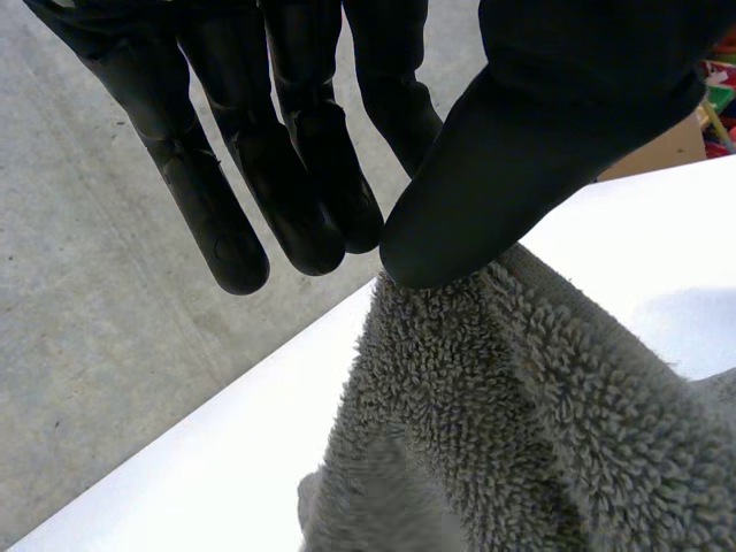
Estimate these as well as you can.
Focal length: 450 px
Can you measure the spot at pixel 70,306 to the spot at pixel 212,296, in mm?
193

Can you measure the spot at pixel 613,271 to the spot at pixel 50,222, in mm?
732

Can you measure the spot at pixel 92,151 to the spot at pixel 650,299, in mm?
735

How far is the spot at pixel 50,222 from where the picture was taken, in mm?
608

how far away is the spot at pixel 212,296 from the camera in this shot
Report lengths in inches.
28.6

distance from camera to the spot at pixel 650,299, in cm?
46.0

